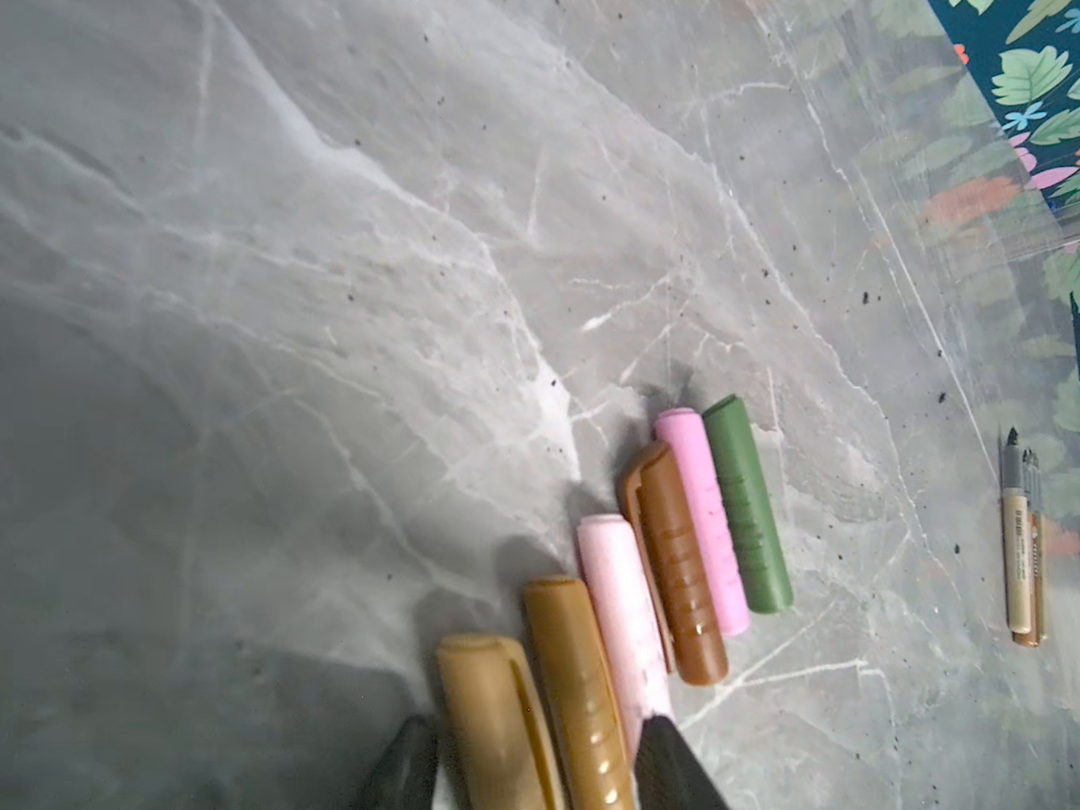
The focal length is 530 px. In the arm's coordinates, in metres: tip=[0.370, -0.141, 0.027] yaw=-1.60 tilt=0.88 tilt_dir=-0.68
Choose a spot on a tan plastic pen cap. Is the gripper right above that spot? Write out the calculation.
Tan plastic pen cap: at (498, 754)
Going straight down, the gripper lands at: (517, 744)
Gap right in the image ~ -0.004 m
Gap up in the image ~ -0.001 m
Image right, in the arm's axes = (cos(yaw), sin(yaw)) = (cos(-1.60), sin(-1.60)) = (-0.029, -1.000)
Image up, in the arm's axes = (-sin(yaw), cos(yaw)) = (1.000, -0.029)
Move = gap right * image right + gap up * image up = -0.004 * (-0.029, -1.000) + (-0.001) * (1.000, -0.029) = (-0.001, 0.004) m
Target = tip + move = (0.370, -0.141) + (-0.001, 0.004) = (0.369, -0.137) m
Distance to move = sqrt((-0.001)**2 + 0.004**2) = 0.004 m
Lined up (within 0.02 m)? 0.004 < 0.02, so yes
